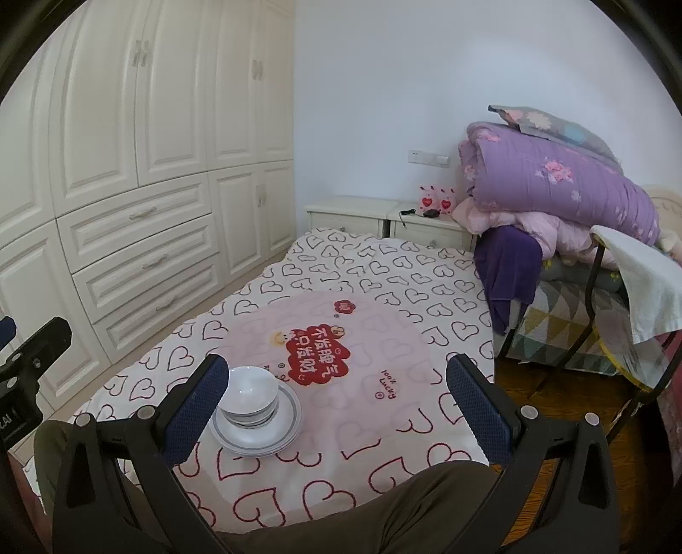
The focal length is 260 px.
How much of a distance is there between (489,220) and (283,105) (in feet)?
4.88

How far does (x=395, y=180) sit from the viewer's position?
163.3 cm

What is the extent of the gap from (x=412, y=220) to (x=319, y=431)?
3.523ft

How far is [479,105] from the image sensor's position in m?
1.25

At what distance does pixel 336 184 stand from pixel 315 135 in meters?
0.39

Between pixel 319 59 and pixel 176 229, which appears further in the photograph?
pixel 319 59

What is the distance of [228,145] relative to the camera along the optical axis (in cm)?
120.1

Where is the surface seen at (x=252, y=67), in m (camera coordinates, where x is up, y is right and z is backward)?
(1.282, -0.498, -1.137)

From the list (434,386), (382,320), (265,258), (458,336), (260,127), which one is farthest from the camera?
(265,258)

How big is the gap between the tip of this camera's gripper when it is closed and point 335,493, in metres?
0.39

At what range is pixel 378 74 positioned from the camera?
52.91 inches

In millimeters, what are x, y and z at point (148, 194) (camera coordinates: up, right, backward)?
(362, -787, -862)

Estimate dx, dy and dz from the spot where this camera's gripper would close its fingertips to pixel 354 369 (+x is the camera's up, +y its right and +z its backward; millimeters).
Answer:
(-184, 45, -501)

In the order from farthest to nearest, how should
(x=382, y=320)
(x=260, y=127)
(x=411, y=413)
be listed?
1. (x=260, y=127)
2. (x=382, y=320)
3. (x=411, y=413)

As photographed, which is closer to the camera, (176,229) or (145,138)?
(145,138)

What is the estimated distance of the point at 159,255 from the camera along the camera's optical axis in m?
0.98

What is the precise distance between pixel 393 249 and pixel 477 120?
1.11 m

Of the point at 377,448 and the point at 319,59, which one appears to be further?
the point at 319,59

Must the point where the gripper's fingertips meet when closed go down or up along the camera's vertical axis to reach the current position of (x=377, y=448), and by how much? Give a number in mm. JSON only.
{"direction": "down", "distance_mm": 287}

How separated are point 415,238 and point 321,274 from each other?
541 mm

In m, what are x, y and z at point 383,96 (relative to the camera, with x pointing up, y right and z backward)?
(1.221, 0.314, -1.410)

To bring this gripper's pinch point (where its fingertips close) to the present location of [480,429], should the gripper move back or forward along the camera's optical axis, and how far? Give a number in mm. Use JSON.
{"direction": "back", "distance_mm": 52}

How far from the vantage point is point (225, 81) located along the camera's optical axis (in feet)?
3.32

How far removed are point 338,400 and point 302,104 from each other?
1.86 meters

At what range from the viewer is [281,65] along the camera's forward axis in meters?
1.33

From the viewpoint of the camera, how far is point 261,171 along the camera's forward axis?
4.894ft

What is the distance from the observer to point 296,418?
469mm
